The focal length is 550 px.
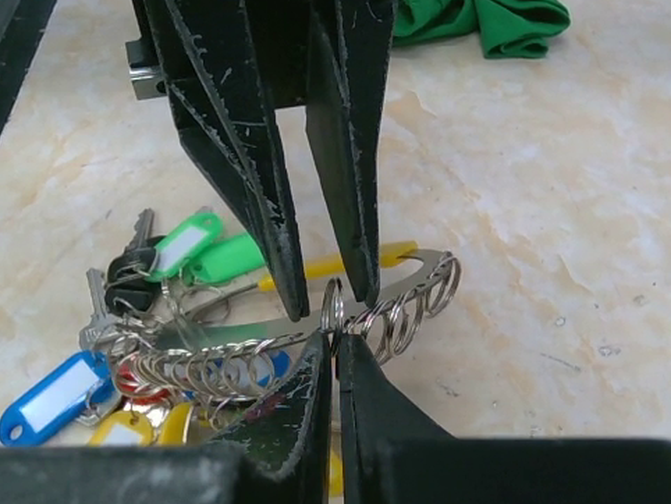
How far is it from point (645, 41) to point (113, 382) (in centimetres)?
44.1

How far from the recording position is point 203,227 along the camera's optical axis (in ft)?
0.880

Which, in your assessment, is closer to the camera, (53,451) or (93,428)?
(53,451)

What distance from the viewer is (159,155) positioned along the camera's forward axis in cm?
31.9

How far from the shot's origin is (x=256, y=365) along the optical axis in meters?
0.178

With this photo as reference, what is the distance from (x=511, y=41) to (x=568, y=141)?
0.091 m

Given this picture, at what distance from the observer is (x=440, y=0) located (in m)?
0.385

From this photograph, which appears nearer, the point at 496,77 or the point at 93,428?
the point at 93,428

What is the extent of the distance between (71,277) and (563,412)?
0.235 m

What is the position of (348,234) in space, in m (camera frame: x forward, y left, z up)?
(0.151, -0.004, 0.005)

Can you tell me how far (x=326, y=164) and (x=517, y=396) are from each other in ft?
0.458

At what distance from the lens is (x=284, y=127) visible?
337 millimetres

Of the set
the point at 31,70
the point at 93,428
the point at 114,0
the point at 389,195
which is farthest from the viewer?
the point at 114,0

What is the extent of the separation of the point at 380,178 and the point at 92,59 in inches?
8.51

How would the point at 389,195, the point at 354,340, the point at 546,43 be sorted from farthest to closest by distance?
1. the point at 546,43
2. the point at 389,195
3. the point at 354,340

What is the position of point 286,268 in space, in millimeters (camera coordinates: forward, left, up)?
(147, 13, -4)

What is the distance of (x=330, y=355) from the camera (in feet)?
0.431

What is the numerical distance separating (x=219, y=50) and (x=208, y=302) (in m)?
0.151

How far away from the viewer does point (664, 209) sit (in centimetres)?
30.6

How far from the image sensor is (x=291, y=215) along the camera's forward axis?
5.71 inches

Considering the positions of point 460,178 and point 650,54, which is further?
point 650,54

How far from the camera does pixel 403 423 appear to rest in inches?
3.33

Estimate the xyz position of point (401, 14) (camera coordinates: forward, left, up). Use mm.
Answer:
(377, -46, 162)
